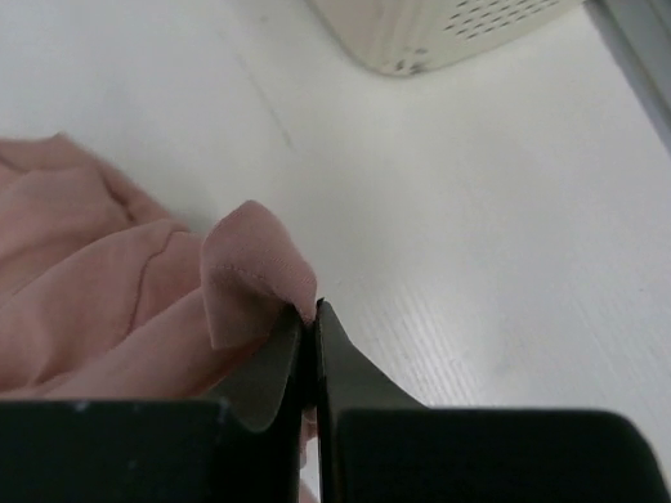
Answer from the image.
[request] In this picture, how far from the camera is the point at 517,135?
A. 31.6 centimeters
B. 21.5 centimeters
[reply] A. 31.6 centimeters
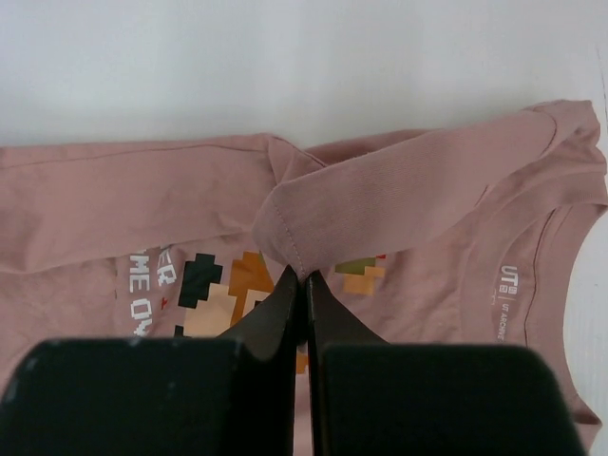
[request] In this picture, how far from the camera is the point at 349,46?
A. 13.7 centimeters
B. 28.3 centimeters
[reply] B. 28.3 centimeters
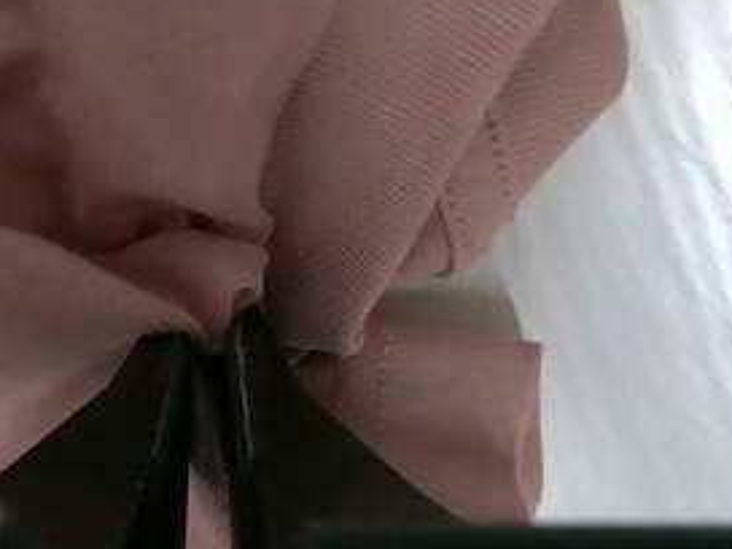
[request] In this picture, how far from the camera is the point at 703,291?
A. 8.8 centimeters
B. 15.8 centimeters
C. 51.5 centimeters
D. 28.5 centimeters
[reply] B. 15.8 centimeters
